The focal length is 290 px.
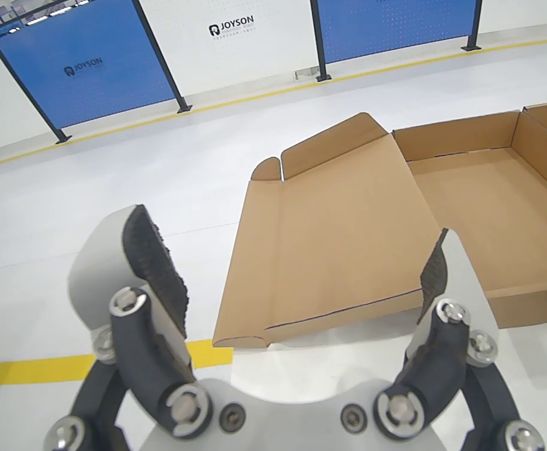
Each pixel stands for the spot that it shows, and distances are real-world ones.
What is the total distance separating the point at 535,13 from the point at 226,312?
377.4 centimetres

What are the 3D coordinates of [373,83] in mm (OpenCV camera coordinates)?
(817, -1166, 2241)

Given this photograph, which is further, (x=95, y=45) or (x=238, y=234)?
(x=95, y=45)

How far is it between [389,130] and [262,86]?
4.949ft

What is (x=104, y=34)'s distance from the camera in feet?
8.141

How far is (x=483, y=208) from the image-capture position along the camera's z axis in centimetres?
37.0

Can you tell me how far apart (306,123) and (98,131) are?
7.256ft

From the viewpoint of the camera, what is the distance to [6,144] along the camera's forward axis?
3229 millimetres

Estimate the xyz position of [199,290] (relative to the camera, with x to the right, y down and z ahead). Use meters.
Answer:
(-0.299, 0.262, 1.185)

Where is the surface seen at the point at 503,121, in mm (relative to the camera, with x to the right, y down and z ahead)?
(374, -169, 422)

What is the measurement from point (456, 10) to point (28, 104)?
4.233 m

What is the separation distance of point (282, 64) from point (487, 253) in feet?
8.998

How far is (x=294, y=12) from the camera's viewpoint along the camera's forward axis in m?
2.268

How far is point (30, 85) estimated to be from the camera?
2.778 metres

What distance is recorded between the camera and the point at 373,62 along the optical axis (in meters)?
2.562

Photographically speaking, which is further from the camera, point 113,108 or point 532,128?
point 113,108

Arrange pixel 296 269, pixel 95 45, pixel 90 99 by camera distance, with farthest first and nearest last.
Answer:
pixel 90 99
pixel 95 45
pixel 296 269

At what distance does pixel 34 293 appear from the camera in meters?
1.444

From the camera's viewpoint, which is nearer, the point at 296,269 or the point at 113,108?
the point at 296,269

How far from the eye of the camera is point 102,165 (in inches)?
90.16

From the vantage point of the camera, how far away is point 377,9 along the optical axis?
224.1 centimetres

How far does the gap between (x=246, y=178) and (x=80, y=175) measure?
4.855 ft

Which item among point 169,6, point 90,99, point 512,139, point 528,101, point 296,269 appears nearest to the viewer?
point 296,269
